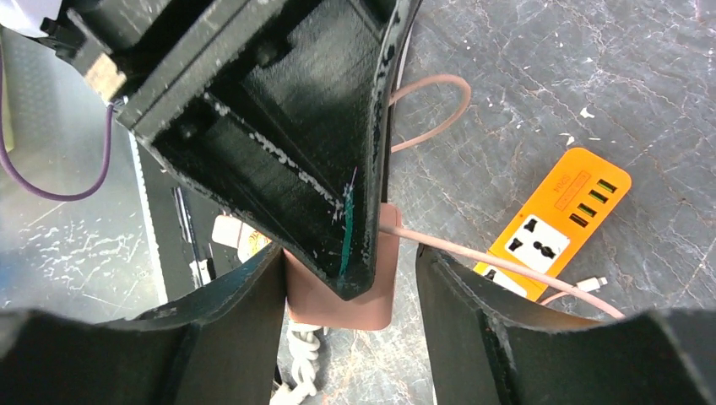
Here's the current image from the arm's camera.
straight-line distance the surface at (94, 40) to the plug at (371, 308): 0.110 metres
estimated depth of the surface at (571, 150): 0.273 metres
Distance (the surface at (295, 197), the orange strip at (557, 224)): 0.235 metres
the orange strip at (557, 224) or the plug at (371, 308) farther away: the orange strip
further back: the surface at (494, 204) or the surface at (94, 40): the surface at (494, 204)
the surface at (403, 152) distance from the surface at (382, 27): 0.274 metres
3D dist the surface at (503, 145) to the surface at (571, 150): 0.058 metres
